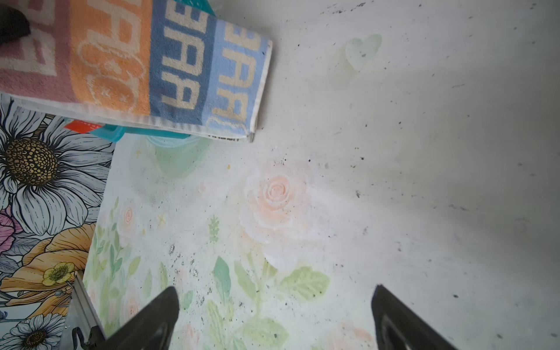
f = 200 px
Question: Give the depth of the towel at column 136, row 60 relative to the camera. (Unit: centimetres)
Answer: 20

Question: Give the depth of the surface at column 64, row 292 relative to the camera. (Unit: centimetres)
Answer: 55

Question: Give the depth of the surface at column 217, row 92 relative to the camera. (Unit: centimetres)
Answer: 23

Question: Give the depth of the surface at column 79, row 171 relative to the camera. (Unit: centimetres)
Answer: 52

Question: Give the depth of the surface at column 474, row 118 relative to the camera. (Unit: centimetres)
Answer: 14

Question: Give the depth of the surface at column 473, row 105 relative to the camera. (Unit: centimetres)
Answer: 14

